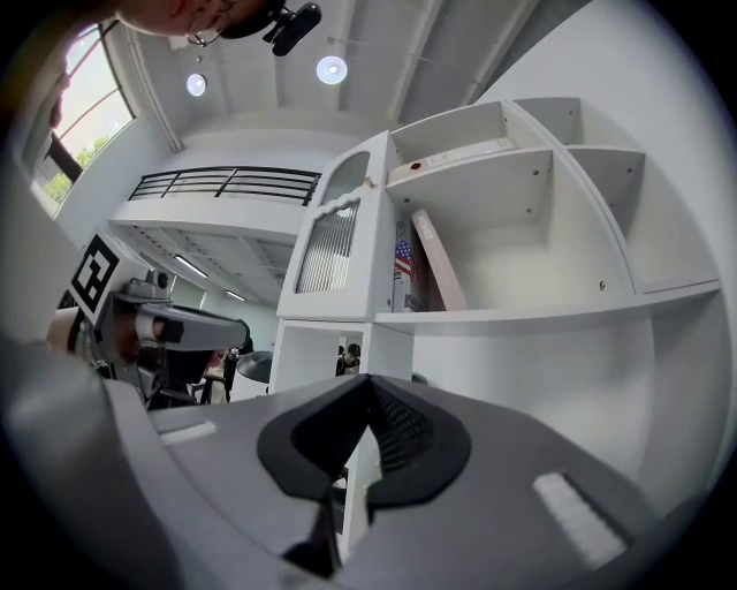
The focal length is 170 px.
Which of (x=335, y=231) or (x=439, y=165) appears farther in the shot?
(x=335, y=231)

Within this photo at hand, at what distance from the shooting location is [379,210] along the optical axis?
355mm

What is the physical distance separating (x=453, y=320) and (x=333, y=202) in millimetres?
448

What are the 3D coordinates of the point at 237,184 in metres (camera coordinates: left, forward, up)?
(2.169, 2.181, 1.750)

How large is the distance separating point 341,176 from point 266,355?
0.99m

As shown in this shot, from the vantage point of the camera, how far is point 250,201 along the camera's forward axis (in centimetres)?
191.0

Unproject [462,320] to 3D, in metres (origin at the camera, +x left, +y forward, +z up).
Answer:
(-0.127, 0.223, -0.041)

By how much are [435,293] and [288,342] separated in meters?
0.42

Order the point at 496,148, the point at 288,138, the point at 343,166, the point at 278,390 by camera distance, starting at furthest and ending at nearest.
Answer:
the point at 288,138 → the point at 343,166 → the point at 278,390 → the point at 496,148

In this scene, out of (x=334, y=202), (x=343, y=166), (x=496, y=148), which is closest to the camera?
(x=496, y=148)

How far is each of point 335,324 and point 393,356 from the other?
130mm

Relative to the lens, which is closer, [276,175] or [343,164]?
[343,164]

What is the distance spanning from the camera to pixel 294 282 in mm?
441

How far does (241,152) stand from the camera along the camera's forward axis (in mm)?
2210

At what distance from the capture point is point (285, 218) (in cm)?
196.0

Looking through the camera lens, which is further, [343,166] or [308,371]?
[343,166]

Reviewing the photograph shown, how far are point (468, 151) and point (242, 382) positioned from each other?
1305 millimetres

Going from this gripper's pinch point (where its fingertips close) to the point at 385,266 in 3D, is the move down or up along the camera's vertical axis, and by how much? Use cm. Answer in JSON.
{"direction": "up", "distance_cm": 10.3}

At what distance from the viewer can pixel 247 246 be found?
2320mm

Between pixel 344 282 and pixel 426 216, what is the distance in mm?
248

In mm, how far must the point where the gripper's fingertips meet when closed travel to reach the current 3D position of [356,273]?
237

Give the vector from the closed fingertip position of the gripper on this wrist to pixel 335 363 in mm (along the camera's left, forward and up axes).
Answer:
(112, 464, -196)

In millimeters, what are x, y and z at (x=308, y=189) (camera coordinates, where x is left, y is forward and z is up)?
(953, 2368, 1567)

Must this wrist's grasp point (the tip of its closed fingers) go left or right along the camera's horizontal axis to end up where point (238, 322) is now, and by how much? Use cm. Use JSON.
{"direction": "left", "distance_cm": 12.3}

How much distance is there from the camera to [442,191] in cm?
37.2

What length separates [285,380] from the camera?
1.361 feet

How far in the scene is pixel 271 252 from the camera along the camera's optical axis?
2.83 meters
